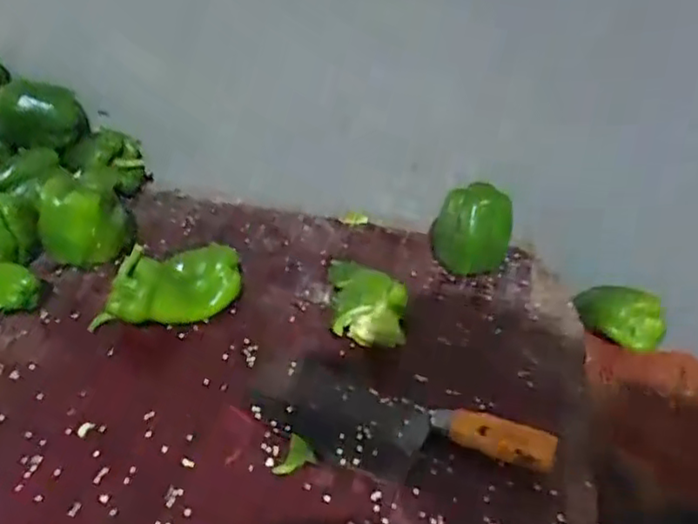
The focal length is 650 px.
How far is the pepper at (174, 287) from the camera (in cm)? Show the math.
Edge pixels: (88, 329), (237, 252)
Actual size ≈ 16.9 cm
Size in pixels = √((237 - 88)² + (329 - 252)²) = 168 px
Distance from the camera = focal length · actual size / size in pixels = 650 · 16.9 / 168 = 65.4 cm
